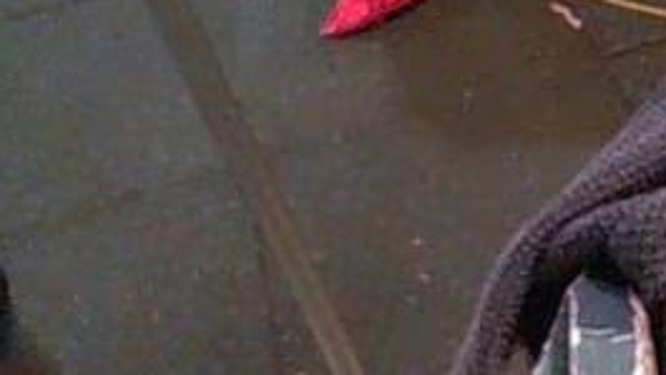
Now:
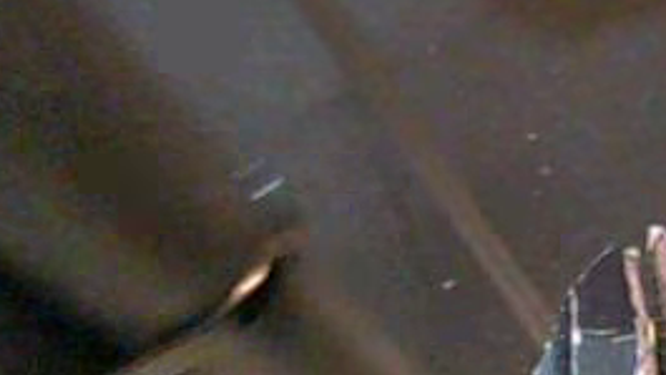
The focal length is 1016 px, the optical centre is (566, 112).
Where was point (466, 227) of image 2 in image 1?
[319, 321]
